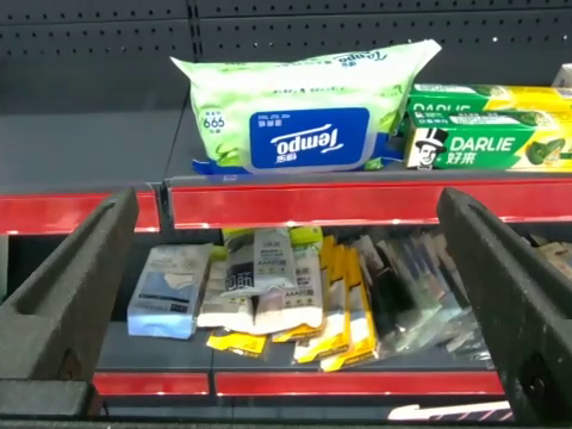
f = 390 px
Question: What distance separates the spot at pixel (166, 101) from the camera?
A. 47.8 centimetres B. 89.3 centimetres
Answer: A

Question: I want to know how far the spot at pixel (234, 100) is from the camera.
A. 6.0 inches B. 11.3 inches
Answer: B

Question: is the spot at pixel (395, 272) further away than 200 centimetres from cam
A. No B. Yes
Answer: A

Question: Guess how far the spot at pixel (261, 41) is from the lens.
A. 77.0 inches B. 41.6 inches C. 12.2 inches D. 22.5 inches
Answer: D

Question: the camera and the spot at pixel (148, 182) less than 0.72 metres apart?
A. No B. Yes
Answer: B

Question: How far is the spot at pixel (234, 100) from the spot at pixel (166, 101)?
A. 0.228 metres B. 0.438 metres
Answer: A

